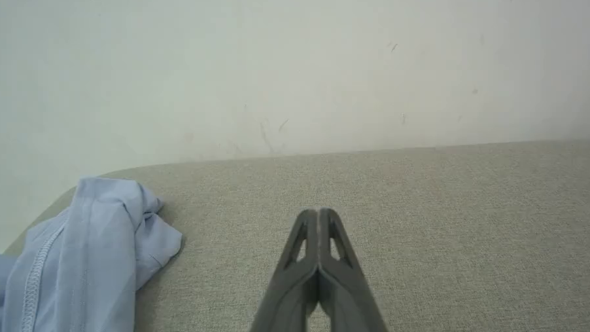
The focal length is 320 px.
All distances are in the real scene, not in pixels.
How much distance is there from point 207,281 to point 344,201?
160mm

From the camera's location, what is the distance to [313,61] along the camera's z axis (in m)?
0.55

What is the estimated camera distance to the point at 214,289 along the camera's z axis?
0.28 m

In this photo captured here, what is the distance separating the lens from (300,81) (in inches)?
22.26

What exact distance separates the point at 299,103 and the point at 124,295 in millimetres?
421

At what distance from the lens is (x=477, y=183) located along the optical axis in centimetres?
35.9

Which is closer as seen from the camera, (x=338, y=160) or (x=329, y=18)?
(x=338, y=160)

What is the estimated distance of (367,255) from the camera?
282mm

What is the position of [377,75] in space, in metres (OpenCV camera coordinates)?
(0.143, -0.156, 0.551)

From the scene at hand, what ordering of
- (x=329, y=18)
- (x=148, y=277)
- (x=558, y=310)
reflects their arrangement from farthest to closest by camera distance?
(x=329, y=18)
(x=148, y=277)
(x=558, y=310)

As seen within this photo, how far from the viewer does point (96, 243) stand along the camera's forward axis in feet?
0.88

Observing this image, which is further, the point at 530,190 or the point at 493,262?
the point at 530,190

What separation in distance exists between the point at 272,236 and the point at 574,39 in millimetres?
597

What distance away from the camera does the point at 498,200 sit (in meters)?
0.33

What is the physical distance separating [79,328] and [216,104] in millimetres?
438

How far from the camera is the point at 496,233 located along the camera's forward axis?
0.937ft

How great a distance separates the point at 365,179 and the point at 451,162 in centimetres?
12.4

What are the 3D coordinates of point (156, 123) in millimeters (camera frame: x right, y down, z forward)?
(-255, -78, 625)

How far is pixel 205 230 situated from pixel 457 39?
0.48 metres

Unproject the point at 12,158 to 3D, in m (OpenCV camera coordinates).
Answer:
(-0.560, -0.016, 0.680)

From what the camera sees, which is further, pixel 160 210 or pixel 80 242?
pixel 160 210

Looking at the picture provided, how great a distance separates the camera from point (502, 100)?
559mm

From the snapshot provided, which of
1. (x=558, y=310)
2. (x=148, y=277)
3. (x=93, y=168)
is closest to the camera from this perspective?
(x=558, y=310)
